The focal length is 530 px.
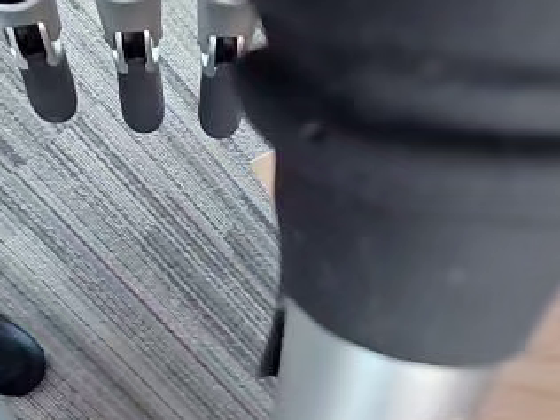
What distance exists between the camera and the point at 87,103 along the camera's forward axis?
0.61 m

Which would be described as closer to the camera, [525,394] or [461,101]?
[461,101]

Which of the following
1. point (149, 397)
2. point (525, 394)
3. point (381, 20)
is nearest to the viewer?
point (381, 20)

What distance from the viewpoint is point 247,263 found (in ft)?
2.27

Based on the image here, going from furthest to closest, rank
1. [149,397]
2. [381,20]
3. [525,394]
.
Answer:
[149,397], [525,394], [381,20]

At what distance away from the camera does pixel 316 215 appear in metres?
0.06

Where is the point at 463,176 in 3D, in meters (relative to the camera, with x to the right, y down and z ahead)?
(0.015, -0.003, 0.048)

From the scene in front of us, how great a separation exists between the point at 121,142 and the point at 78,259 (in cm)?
14.7

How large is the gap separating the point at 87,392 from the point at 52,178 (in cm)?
24.2

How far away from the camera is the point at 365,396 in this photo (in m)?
0.06

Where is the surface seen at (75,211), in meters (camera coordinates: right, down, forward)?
(-0.231, 0.002, 0.588)

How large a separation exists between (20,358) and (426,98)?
583 millimetres

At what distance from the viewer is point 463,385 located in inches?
2.52

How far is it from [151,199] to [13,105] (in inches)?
7.36

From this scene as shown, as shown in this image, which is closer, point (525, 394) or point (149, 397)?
point (525, 394)

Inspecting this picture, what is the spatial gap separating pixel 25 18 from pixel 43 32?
17 millimetres

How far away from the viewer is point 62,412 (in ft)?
1.82

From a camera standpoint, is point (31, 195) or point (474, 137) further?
point (31, 195)

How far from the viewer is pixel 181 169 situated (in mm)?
661

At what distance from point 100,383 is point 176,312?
0.388 feet

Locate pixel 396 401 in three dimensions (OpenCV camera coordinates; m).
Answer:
(0.013, 0.022, 0.064)

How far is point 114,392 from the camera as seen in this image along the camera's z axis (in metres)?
0.58

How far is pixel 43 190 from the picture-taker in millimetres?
572
